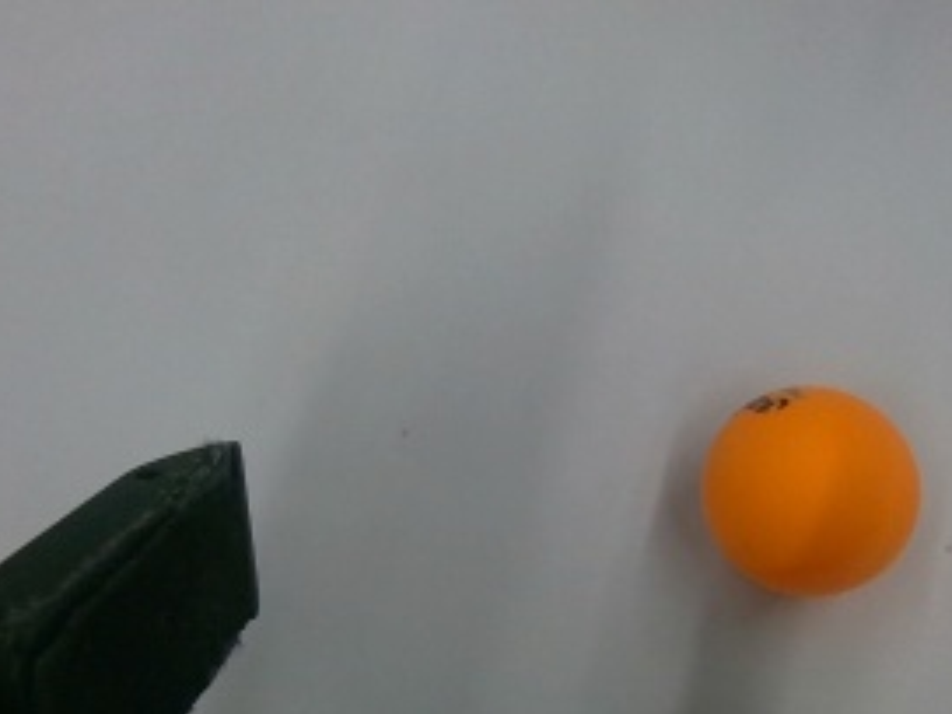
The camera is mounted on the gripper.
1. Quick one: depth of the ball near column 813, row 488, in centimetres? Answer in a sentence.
The range from the camera to the ball near column 813, row 488 is 13.4 centimetres.
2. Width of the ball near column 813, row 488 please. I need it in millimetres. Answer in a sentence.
The span of the ball near column 813, row 488 from edge to edge is 39 millimetres.
